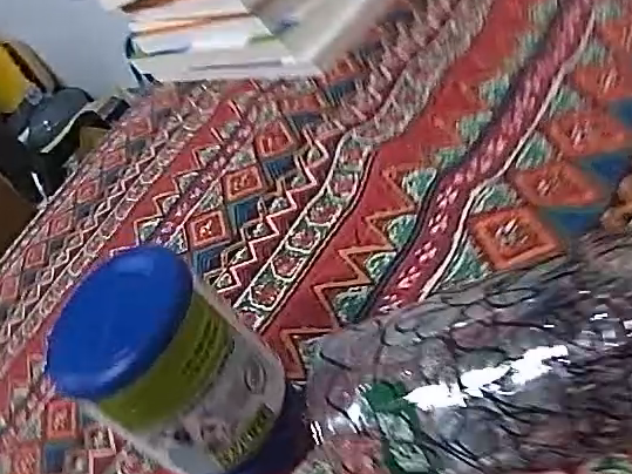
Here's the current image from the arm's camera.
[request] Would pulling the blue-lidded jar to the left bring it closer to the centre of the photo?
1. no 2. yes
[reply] 1. no
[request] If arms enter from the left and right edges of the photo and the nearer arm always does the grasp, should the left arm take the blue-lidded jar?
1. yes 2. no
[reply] 1. yes
